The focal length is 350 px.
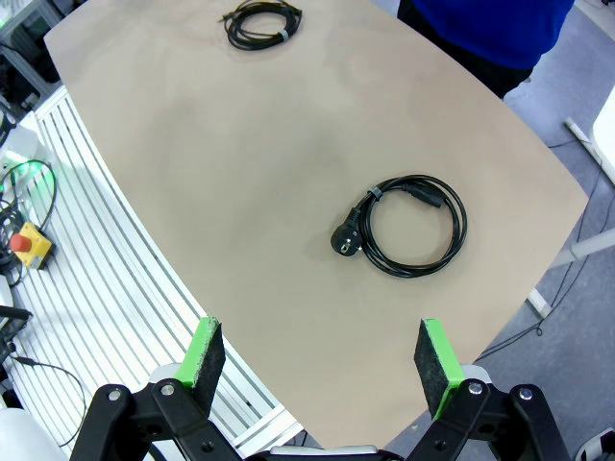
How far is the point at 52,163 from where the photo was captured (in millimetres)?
693

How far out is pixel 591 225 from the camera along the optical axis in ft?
4.49

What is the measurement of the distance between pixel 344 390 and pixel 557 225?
1.387 ft

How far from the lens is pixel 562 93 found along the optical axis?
5.161ft

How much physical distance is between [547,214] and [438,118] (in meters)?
0.24

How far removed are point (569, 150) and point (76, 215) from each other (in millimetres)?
2136

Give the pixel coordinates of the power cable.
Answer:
(376, 195)

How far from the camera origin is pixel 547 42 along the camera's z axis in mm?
507

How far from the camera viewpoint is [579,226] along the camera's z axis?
137.0cm

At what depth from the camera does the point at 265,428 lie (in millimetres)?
541

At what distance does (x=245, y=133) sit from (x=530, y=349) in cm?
142.9

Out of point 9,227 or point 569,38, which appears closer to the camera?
point 9,227

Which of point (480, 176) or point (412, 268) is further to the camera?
point (480, 176)

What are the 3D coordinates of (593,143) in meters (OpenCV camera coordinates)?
(0.591, -0.194, 0.532)

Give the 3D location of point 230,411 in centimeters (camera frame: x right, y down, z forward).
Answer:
(-14.0, 30.9, 55.3)

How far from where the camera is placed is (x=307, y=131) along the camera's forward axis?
515 millimetres

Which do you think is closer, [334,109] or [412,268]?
[412,268]

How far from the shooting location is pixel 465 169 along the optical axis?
493mm
